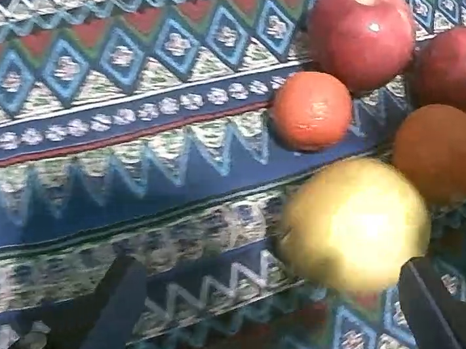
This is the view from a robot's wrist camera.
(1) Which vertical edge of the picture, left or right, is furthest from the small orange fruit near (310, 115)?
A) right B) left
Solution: B) left
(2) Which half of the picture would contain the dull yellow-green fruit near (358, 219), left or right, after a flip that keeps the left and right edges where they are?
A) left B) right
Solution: B) right
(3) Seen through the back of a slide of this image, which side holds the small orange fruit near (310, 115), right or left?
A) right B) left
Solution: B) left
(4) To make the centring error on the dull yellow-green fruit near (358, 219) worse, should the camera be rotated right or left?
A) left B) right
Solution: A) left
